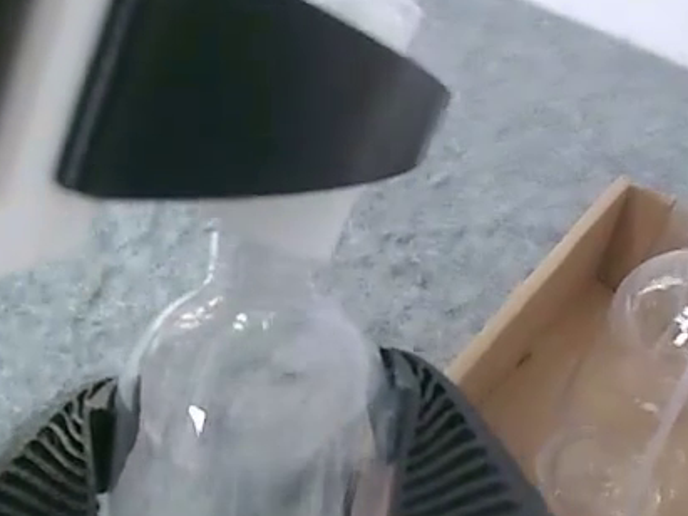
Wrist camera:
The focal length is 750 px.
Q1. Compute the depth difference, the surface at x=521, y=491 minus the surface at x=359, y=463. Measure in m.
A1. about -0.024 metres

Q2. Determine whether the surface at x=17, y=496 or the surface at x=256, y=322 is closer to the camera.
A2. the surface at x=17, y=496

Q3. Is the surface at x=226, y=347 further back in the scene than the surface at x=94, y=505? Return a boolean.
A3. true

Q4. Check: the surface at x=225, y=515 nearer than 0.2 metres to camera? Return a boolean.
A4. true

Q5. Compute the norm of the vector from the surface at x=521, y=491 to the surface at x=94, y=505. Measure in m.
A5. about 0.052 metres

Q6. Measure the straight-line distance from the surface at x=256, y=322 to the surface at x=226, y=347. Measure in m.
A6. about 0.006 metres

